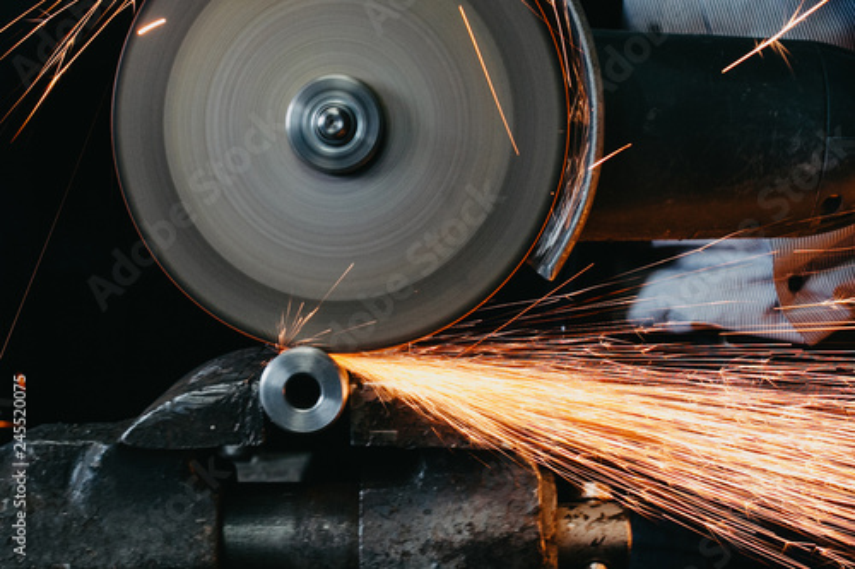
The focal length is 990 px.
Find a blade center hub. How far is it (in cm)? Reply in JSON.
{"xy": [336, 125], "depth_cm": 44.9}
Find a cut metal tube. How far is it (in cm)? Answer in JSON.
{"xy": [303, 390], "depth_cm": 47.7}
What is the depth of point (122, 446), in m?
0.489
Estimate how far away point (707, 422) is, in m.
0.552
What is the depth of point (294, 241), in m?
0.468
